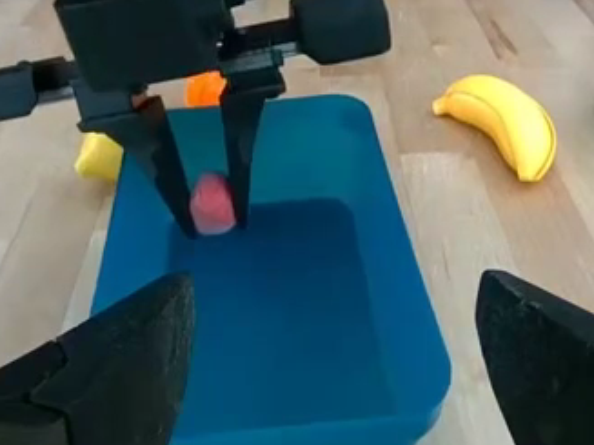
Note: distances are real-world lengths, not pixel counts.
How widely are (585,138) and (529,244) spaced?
0.371 feet

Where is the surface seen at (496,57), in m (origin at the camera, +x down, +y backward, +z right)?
(-0.132, -0.466, 0.159)

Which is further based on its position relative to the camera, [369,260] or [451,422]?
[369,260]

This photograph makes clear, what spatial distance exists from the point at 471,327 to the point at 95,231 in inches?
8.52

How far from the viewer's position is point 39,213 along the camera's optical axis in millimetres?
359

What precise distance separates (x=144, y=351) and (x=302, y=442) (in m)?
0.128

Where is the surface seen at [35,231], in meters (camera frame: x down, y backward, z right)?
(0.005, -0.348, -0.156)

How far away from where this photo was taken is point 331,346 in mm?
279

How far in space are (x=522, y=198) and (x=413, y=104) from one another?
0.379 feet

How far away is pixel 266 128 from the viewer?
330 millimetres

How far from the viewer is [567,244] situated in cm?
32.0

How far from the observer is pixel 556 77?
442 millimetres

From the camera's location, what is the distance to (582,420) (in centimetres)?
7.6

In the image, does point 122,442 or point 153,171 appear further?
point 153,171

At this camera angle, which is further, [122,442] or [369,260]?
[369,260]

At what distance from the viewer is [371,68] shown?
0.463 metres

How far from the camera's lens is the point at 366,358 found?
0.274 m

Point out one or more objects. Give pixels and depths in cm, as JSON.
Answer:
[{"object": "tupperware", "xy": [316, 315], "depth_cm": 29.3}, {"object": "pink raspberry", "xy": [211, 204], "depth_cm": 28.4}]
